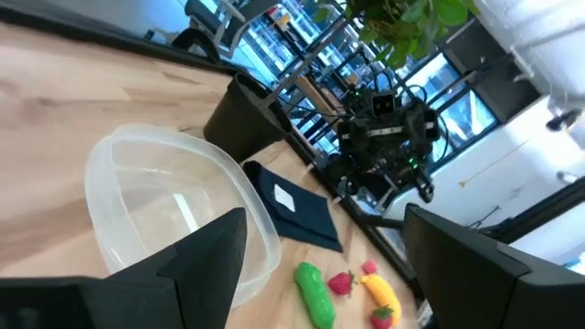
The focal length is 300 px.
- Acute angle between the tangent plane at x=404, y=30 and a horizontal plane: 33 degrees
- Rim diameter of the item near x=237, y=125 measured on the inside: 113 millimeters
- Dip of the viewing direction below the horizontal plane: 19 degrees
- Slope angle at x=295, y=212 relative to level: 1 degree
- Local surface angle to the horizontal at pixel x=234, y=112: 77 degrees
